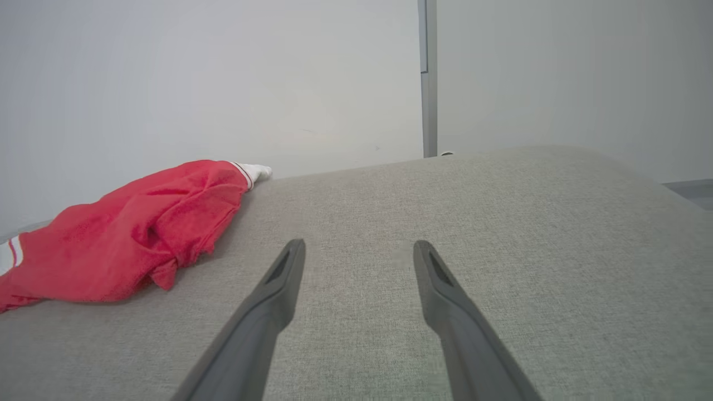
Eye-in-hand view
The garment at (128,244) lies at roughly 22.4 cm from the camera.
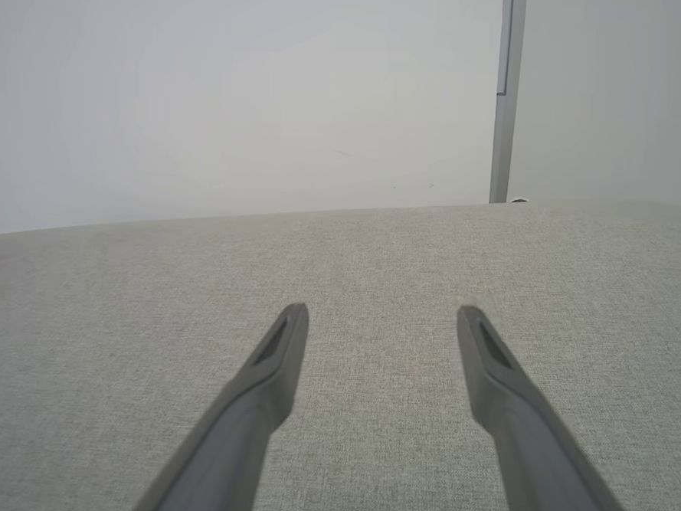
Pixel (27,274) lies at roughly 42.2 cm from the camera.
